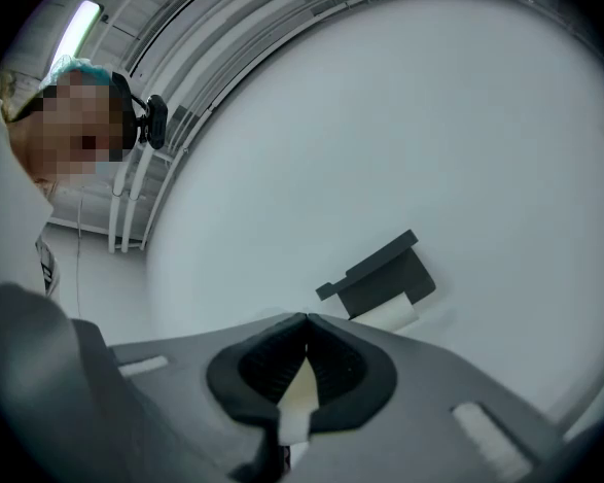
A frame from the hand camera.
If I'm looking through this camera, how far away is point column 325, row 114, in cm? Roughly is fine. Its depth is about 43 centimetres.
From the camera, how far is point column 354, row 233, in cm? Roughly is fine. The depth is 34 centimetres.
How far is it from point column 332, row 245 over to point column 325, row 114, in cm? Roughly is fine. 44 centimetres or so.
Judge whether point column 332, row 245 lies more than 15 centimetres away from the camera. yes
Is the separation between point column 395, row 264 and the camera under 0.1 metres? no
